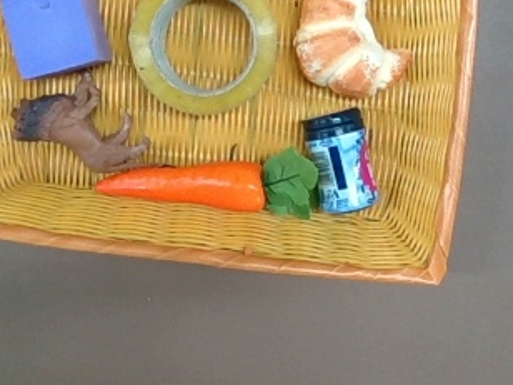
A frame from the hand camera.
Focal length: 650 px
I want to know how far the small blue-labelled can located at x=338, y=149 is from the camera. Use cm. Leave out the unit.
49.6
For this image, determine the depth of the croissant located at x=342, y=55. Use cm. Leave out the unit.
48.2
Width across the small blue-labelled can located at x=338, y=149, please. Use cm. Leave out the unit.
4.0
how long the small blue-labelled can located at x=338, y=149 in real life
Use cm. Leave out the unit.
7.7
